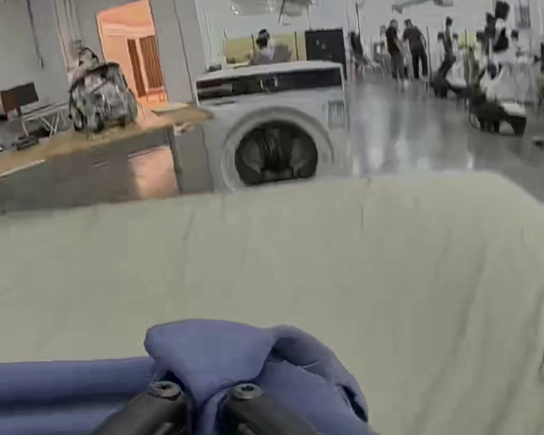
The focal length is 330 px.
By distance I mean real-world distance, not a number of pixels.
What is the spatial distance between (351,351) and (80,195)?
3.367ft

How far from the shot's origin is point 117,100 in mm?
1108

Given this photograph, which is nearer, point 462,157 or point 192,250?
point 192,250

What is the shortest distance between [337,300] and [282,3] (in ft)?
25.265

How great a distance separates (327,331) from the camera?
1.389 feet

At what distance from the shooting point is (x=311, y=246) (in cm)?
60.9

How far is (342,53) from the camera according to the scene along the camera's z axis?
271.18 inches

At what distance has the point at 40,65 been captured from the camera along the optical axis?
474.6cm

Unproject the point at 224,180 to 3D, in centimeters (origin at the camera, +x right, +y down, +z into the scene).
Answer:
(-20.6, -16.2, 143.6)

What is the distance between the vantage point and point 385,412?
30.9 centimetres

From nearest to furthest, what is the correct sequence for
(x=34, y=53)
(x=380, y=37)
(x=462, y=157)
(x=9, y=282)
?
(x=9, y=282) < (x=462, y=157) < (x=34, y=53) < (x=380, y=37)

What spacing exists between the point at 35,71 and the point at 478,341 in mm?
6990

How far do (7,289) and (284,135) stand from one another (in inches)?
45.90

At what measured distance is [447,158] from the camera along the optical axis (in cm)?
288.7

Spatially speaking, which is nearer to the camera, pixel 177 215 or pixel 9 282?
pixel 9 282

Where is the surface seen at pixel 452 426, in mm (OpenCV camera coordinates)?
(201, 211, 279)

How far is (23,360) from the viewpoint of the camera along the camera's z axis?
14.63 inches
